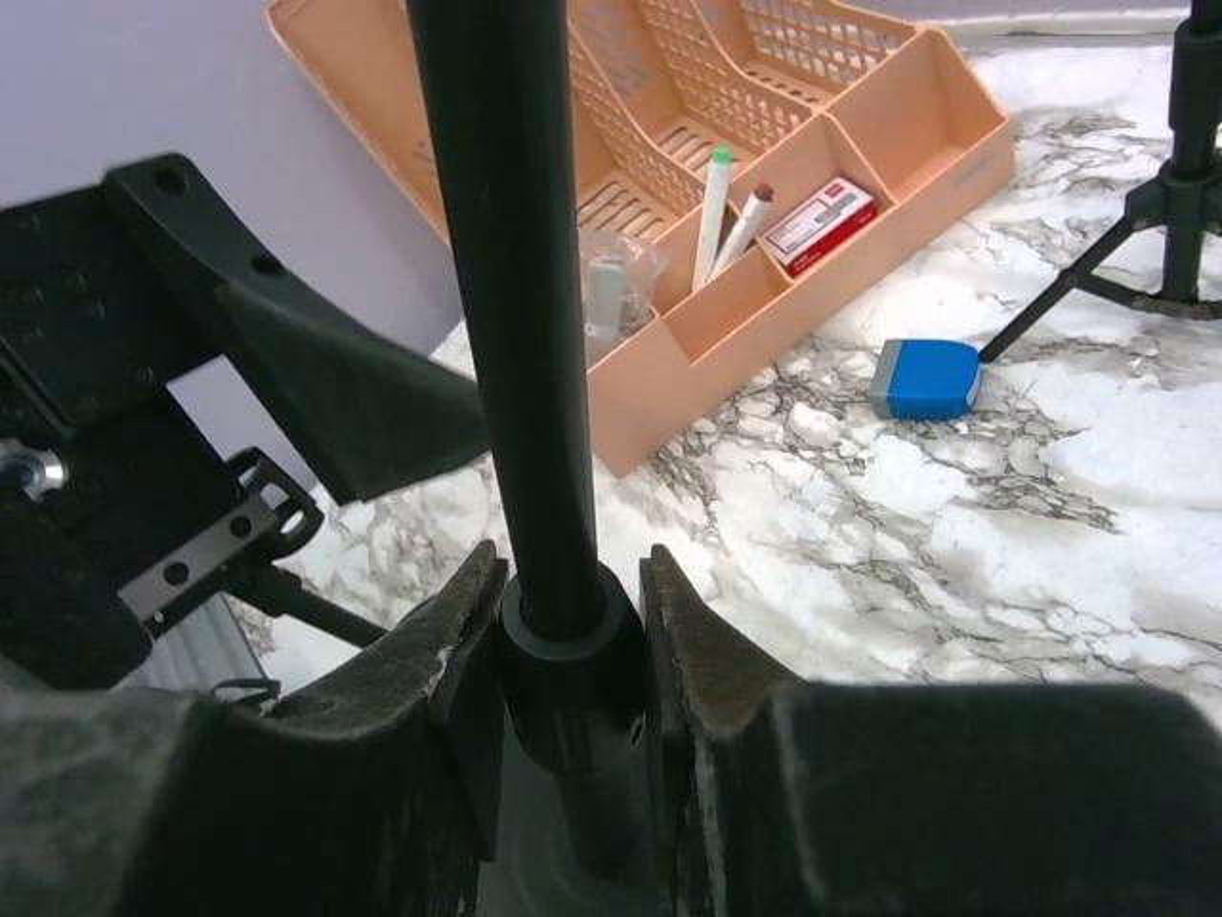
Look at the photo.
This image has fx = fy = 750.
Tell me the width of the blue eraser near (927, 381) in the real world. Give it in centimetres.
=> 5.4
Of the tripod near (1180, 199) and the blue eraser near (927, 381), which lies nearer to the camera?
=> tripod
